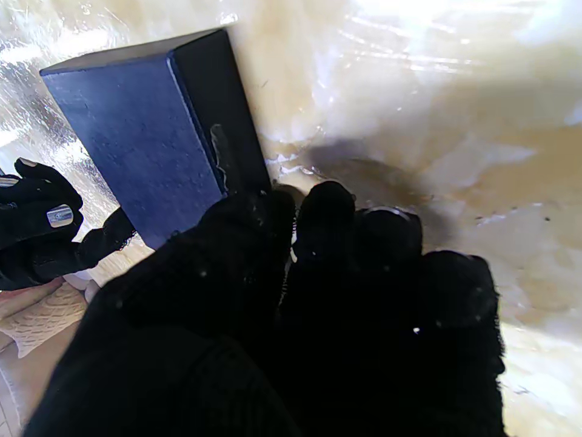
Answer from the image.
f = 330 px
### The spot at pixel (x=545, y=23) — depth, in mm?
About 69 mm from the camera.

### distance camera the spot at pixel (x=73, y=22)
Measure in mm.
177 mm or so.

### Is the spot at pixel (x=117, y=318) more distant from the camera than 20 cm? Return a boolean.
False

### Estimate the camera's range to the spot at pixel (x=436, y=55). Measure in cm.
It's 8.4 cm away.

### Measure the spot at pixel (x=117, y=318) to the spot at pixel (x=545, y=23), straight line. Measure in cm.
It comes to 10.4 cm.

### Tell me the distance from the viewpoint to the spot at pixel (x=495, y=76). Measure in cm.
That's 7.9 cm.

